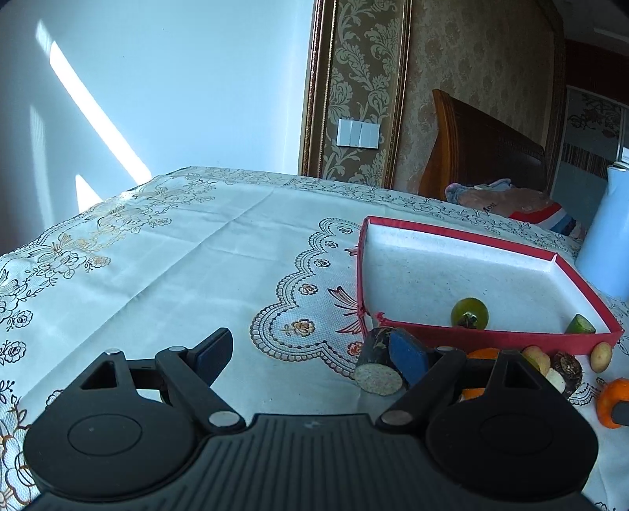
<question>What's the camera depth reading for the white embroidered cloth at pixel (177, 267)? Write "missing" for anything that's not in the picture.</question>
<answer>around 27.5cm</answer>
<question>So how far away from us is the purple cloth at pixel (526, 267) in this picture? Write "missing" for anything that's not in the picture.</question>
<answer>missing</answer>
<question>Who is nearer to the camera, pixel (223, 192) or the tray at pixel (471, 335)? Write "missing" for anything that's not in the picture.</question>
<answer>the tray at pixel (471, 335)</answer>
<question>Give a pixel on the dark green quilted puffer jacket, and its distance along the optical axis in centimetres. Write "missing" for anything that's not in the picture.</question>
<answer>missing</answer>
